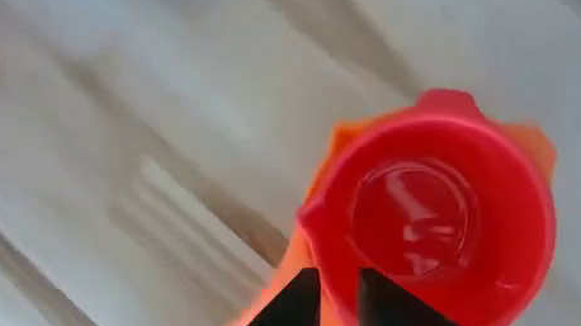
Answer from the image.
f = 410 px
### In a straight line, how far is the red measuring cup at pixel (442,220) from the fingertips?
That's about 7.1cm.

